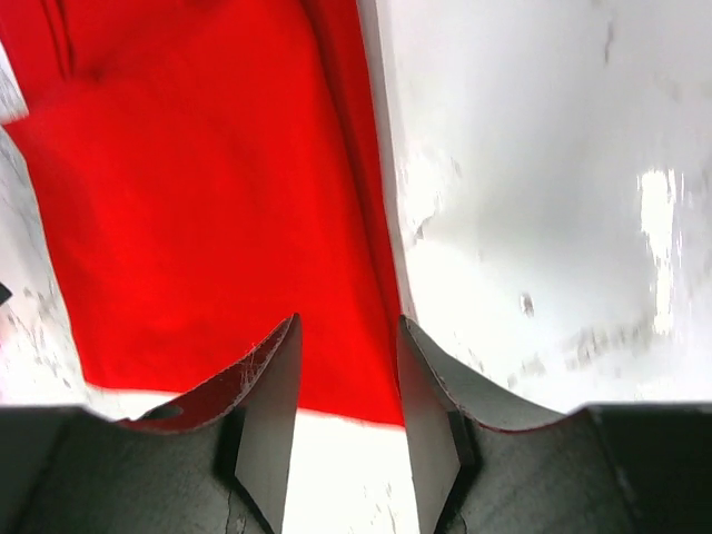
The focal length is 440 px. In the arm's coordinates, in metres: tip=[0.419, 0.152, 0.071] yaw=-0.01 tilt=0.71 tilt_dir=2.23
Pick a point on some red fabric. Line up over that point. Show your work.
Red fabric: at (206, 172)
Where the gripper would land: (409, 277)
Gap right in the picture ≈ -0.105 m
Gap up in the picture ≈ 0.043 m
Picture right, in the arm's axes = (cos(yaw), sin(yaw)) = (cos(-0.01), sin(-0.01)) = (1.000, -0.010)
Picture up, in the arm's axes = (-sin(yaw), cos(yaw)) = (0.010, 1.000)
Move = gap right × picture right + gap up × picture up = -0.105 × (1.000, -0.010) + 0.043 × (0.010, 1.000) = (-0.105, 0.044) m
New position = tip + move = (0.419, 0.152) + (-0.105, 0.044) = (0.314, 0.196) m
Length of the move = √((-0.105)² + 0.044²) = 0.114 m
Lined up before moving (within 0.02 m)? 0.114 ≥ 0.02, so no
